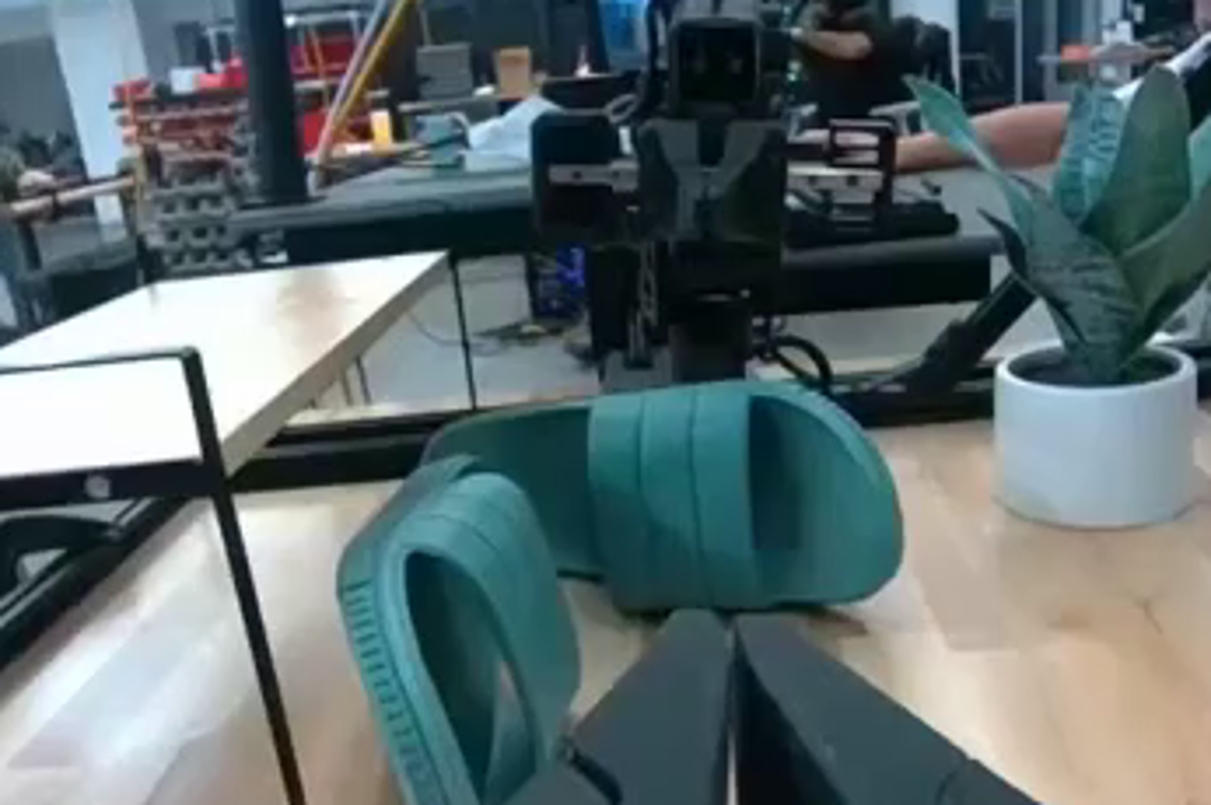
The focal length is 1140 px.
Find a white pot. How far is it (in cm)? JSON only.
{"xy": [1090, 439], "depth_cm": 52.1}
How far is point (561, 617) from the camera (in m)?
0.40
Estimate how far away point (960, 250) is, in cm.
76.5
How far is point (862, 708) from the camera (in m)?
0.08
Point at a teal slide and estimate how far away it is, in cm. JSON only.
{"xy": [708, 488], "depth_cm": 44.3}
